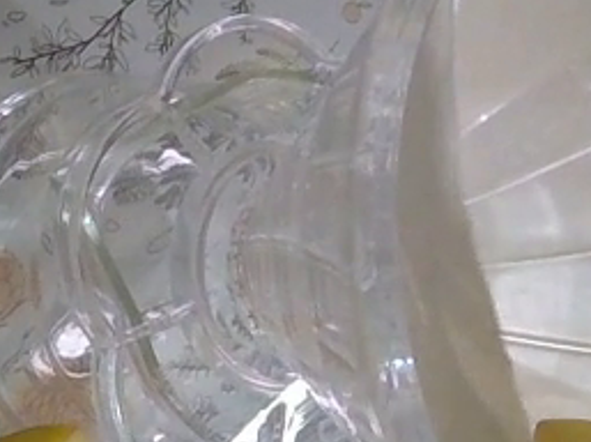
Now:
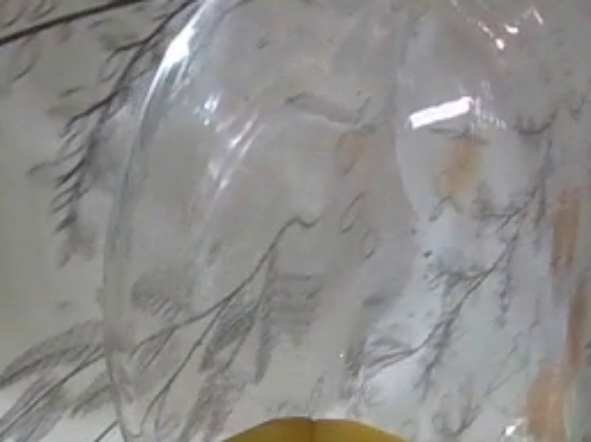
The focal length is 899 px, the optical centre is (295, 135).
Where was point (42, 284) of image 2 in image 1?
[230, 48]
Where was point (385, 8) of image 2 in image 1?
out of view
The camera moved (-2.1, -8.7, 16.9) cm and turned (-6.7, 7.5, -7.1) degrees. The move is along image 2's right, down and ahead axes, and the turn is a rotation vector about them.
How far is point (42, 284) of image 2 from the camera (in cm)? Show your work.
In image 1: (230, 48)
Lens distortion: small
Without the rotation = (230, 48) rotated by (6.7, -7.5, 7.1) degrees = (126, -77)
Disparity in y = -77 − 284 = -361 px
Pixels from centre = -77 − 135 = -212 px
Depth = (focal length × move down − pixels from centre × move ahead) / disparity = (899 × (-8.7) − (-212) × 16.9) / (-361) = (-7821.3 − (-3582.8)) / (-361) = -4238.5 / (-361) = 11.7 cm
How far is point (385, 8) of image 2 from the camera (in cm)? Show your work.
In image 1: out of view, so can't triangulate
Depth ≈ 17.0 cm
